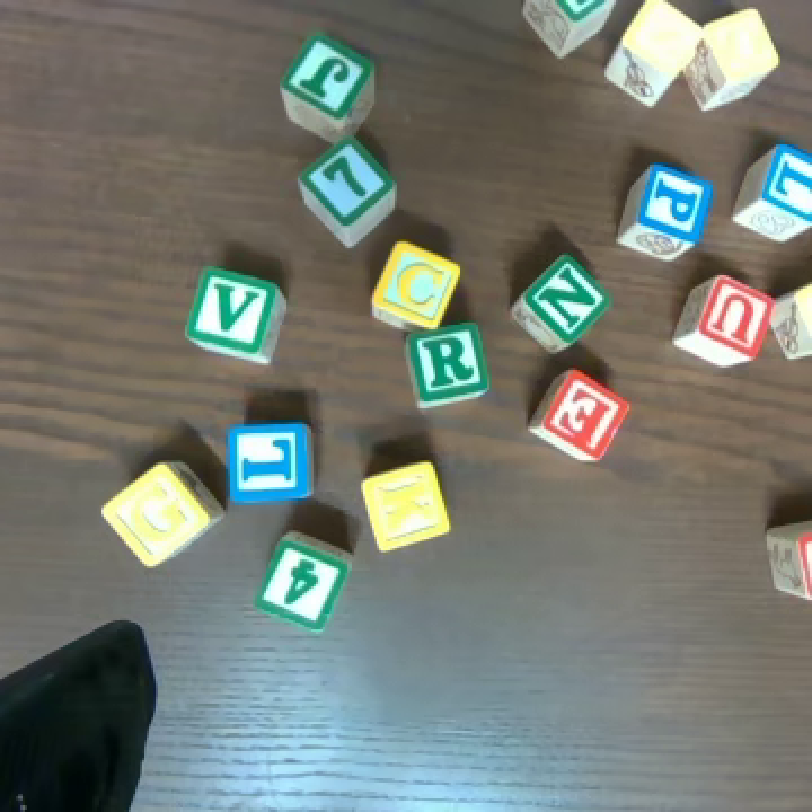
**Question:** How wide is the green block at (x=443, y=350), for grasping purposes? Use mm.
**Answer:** My estimate is 30 millimeters.

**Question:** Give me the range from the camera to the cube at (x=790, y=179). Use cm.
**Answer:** Around 33.8 centimeters.

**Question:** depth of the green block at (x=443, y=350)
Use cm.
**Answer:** Roughly 30.7 centimeters from the viewpoint.

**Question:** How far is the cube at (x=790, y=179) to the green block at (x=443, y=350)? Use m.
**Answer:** My estimate is 0.181 meters.

